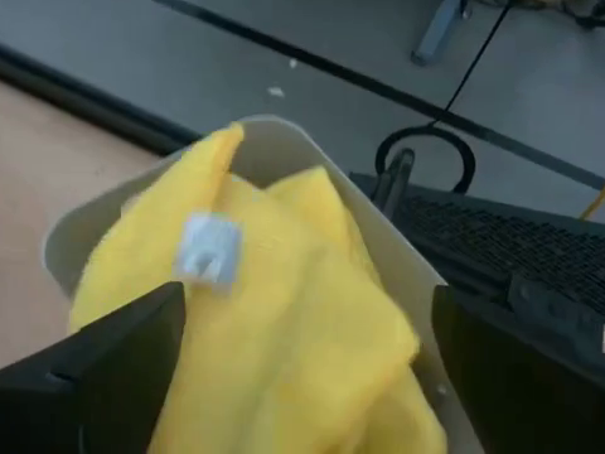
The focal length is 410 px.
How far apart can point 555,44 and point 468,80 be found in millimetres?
623

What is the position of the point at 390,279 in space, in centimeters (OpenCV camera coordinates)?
(4.5, 2.7, 21.4)

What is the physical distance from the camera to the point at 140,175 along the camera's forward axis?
18.3cm

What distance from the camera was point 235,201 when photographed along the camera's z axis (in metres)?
0.149

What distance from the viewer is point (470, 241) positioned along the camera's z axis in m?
0.679

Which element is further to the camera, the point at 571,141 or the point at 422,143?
the point at 571,141

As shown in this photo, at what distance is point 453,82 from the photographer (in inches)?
68.37

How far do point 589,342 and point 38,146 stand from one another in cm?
38.3

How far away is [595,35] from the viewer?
2.137 metres

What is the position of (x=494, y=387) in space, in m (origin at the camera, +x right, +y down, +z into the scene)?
(0.038, 0.032, 0.084)

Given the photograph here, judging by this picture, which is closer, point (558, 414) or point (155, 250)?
point (558, 414)

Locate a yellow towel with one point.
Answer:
(272, 314)

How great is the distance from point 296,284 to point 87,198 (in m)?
0.193

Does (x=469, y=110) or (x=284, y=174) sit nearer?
(x=284, y=174)

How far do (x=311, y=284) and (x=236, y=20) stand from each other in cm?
177.8

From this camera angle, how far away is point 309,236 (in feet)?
0.500

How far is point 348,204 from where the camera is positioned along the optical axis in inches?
8.14

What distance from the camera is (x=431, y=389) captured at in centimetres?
22.3
